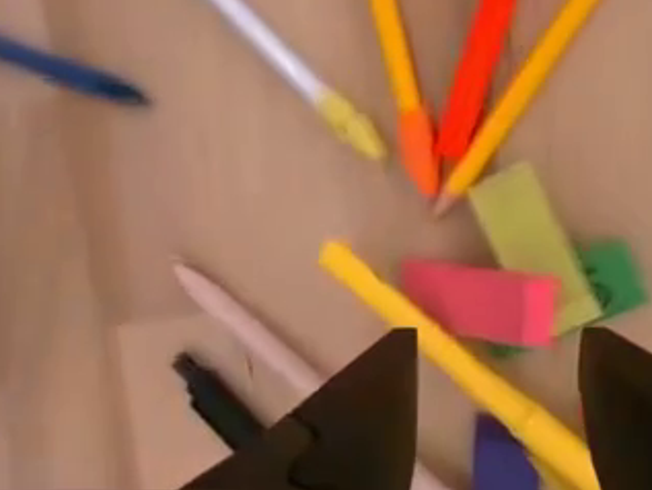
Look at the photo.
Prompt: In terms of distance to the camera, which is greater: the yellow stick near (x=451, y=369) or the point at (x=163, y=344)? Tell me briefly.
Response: The point at (x=163, y=344), by depth.

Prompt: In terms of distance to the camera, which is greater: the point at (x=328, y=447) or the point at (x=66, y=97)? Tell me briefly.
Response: The point at (x=66, y=97), by depth.

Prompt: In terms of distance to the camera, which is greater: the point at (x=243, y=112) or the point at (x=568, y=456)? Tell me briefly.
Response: The point at (x=243, y=112), by depth.

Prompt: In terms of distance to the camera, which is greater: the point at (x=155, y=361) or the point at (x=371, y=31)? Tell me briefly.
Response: The point at (x=155, y=361), by depth.

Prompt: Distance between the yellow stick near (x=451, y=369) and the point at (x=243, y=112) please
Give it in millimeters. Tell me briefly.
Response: Close to 99 millimetres.

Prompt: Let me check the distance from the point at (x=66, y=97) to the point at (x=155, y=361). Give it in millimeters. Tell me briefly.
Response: Close to 89 millimetres.

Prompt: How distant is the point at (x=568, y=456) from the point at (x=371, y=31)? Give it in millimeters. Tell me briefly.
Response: I get 134 millimetres.

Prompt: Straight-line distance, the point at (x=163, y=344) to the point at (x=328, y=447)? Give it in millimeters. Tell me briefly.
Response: About 170 millimetres.

